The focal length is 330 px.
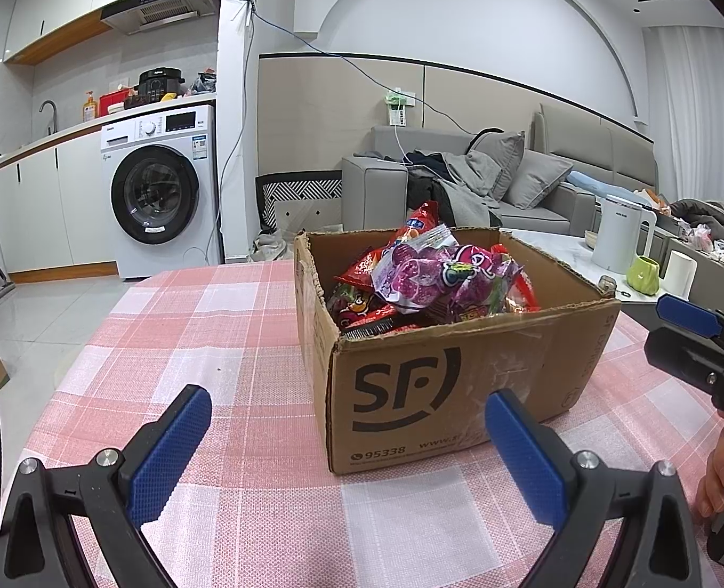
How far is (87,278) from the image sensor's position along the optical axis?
1.767 m

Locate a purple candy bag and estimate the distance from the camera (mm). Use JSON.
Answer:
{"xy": [437, 279], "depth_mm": 207}

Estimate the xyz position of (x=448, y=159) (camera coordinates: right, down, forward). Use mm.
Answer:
(592, -911, 2041)

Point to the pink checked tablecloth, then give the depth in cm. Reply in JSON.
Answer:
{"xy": [228, 364], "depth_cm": 31.9}

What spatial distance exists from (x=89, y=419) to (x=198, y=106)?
1.735m

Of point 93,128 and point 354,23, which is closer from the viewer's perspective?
point 93,128

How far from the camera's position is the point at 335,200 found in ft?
8.326

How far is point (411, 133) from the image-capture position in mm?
2269

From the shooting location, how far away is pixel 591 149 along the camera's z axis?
2.477 m

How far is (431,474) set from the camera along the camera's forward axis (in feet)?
0.639

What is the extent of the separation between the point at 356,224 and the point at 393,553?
70.22 inches

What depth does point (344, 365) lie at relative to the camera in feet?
0.516

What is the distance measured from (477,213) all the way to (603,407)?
1.623 meters

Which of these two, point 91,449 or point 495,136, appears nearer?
point 91,449

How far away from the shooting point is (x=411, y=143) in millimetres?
2284

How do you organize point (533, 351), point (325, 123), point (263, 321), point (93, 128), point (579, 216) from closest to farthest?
point (533, 351) → point (263, 321) → point (93, 128) → point (579, 216) → point (325, 123)

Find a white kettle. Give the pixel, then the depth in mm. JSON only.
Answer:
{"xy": [621, 234], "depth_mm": 914}

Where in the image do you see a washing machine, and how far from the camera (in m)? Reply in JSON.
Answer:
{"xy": [159, 199], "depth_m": 1.618}

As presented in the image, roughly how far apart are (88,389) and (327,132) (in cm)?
253.0

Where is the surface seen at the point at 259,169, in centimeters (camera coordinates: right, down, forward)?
(-81.9, -100.3, 242.1)

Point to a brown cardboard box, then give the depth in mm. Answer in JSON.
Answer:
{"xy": [464, 386], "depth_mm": 184}

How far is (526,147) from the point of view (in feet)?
8.482
